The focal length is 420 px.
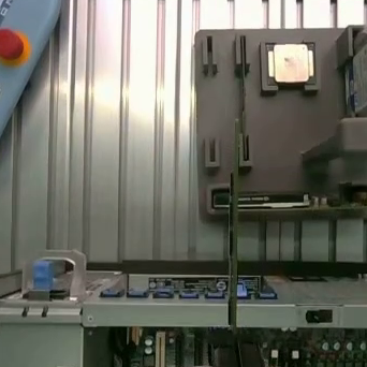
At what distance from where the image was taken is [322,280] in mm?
419

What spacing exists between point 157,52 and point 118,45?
44 mm

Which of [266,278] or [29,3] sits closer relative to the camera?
[266,278]

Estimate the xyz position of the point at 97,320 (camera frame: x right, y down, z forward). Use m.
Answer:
(-0.062, 0.099, 0.304)

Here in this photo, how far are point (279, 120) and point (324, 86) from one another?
0.065m

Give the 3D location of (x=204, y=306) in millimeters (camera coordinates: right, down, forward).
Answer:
(15, 89, 300)

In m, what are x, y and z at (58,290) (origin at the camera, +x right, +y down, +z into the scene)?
(-0.095, 0.082, 0.325)

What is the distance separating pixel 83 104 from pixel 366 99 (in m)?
0.303

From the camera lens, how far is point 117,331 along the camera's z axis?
400 mm

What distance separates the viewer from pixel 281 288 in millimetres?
374

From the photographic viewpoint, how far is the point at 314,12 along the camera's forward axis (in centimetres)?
48.6

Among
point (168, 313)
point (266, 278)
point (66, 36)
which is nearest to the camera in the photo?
point (168, 313)

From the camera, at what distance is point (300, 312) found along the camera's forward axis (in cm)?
29.7

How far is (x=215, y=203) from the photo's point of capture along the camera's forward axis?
408 millimetres

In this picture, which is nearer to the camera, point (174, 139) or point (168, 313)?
point (168, 313)

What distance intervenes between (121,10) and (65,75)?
98mm

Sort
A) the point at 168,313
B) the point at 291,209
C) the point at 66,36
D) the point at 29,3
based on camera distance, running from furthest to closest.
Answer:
the point at 66,36 → the point at 29,3 → the point at 291,209 → the point at 168,313

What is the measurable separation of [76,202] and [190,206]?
0.416 feet

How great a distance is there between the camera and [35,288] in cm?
31.4

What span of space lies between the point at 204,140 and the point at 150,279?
6.38 inches

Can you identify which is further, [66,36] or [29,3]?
[66,36]

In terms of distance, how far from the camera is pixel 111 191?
1.574 feet

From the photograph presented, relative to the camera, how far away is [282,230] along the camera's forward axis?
1.535 feet
